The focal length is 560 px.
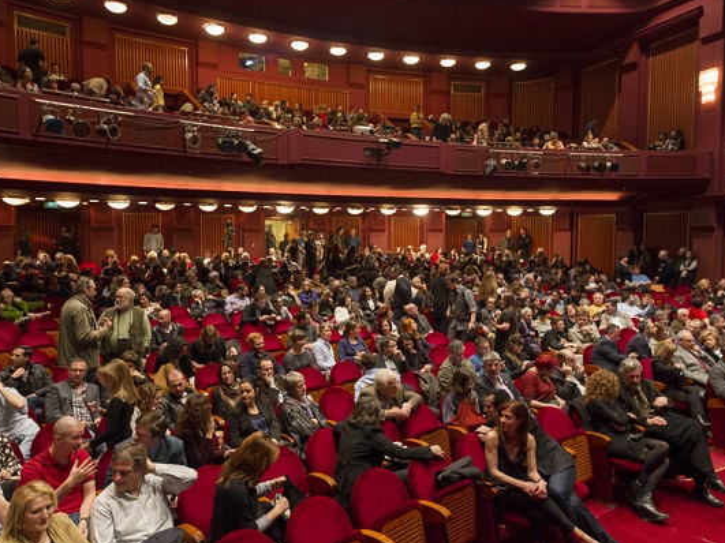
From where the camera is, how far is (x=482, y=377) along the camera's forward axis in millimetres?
4901

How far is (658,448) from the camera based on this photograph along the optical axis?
4.12 meters

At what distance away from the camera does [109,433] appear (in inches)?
141

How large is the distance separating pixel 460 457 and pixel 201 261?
9607 mm

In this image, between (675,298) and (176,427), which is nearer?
(176,427)

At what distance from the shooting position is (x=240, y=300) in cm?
834

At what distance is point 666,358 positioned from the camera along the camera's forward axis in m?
5.20

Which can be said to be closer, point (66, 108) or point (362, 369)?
point (362, 369)

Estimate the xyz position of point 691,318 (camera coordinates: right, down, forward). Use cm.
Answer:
(467, 67, 787)

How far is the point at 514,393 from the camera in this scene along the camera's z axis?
16.4 ft

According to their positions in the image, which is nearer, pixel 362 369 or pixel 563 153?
pixel 362 369

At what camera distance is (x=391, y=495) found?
3.18 metres

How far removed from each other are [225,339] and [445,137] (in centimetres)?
819

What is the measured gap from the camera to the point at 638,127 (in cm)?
1500

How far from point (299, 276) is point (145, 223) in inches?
307

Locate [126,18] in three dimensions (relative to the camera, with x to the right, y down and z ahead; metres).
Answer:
(-5.66, -6.07, 13.25)

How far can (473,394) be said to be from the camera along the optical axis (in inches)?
184

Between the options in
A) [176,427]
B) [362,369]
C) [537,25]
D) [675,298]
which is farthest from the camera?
[537,25]

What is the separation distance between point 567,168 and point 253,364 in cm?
1028

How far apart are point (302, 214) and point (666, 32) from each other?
1196 cm

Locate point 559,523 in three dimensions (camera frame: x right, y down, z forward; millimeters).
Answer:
(1194, 1528, 3393)

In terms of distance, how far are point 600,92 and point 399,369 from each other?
14.3 m

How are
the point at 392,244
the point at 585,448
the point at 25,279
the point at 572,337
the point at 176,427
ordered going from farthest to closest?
the point at 392,244, the point at 25,279, the point at 572,337, the point at 585,448, the point at 176,427
